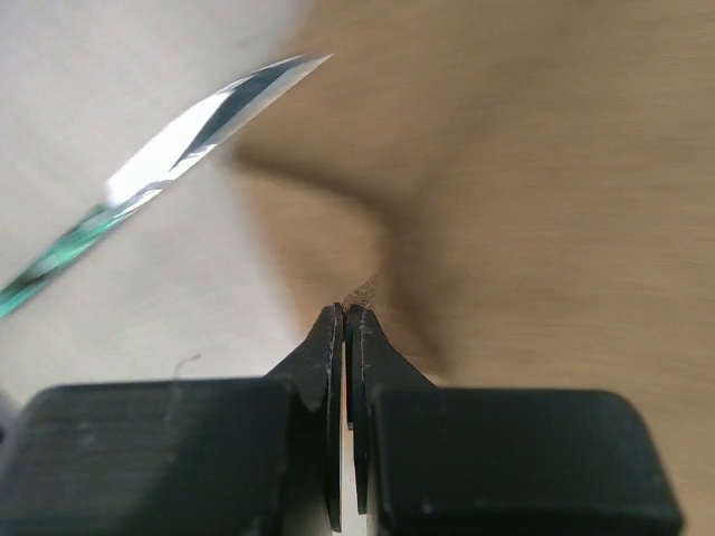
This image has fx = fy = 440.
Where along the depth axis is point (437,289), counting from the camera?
18.9 cm
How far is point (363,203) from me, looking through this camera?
18.4 cm
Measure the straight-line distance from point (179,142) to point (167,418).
19.2 cm
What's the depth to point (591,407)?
3.3 cm
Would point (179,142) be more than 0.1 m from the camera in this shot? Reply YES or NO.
YES
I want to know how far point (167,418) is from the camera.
3.3 cm
